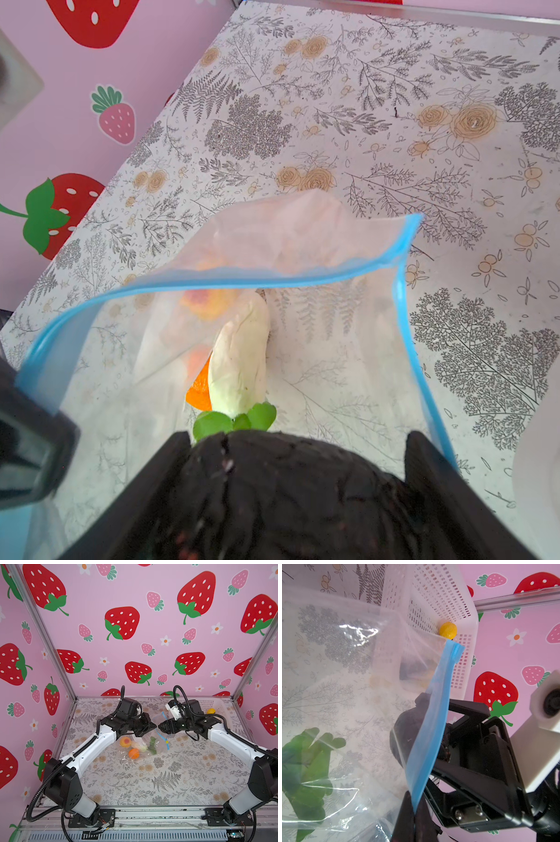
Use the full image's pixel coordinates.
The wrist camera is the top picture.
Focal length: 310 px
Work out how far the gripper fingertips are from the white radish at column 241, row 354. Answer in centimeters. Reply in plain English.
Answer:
Estimated at 17.0 cm.
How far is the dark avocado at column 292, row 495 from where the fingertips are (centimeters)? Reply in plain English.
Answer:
I'd put it at 2.4 cm.
